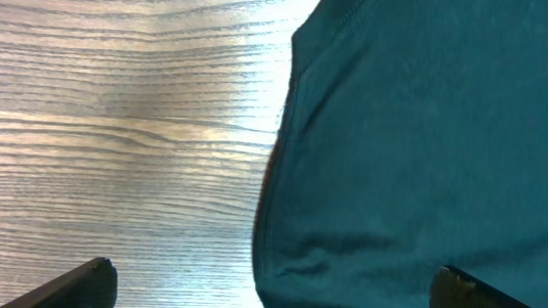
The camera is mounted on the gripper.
From the lens, the spot at pixel (57, 143) is about 0.208 m away.
The range from the camera to the spot at pixel (236, 111) is 0.212 m.
Looking through the camera, the spot at pixel (171, 207) is about 0.223 m away.
